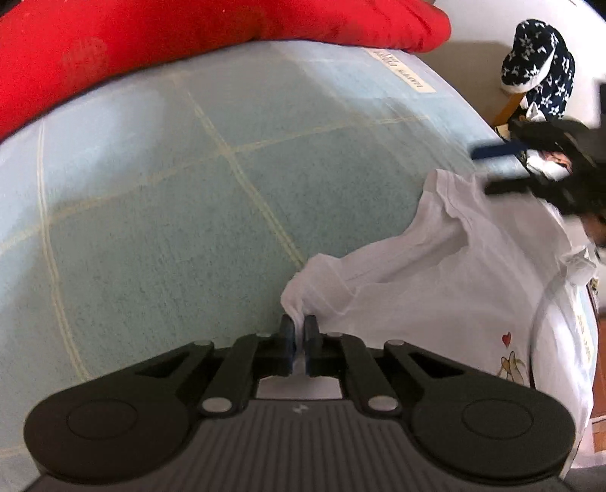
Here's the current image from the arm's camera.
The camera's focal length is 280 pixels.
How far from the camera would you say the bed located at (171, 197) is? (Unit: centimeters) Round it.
I'd estimate 16 centimetres.
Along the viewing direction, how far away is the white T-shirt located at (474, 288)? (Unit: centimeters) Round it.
I'd estimate 19 centimetres.
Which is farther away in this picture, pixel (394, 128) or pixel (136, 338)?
I'd go with pixel (394, 128).
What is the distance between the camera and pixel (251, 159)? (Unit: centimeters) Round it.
Pixel (251, 159) sits about 19 centimetres away.
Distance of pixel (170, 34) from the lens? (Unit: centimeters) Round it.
Somewhere near 21 centimetres.
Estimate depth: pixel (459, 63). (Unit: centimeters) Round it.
106 centimetres from the camera.
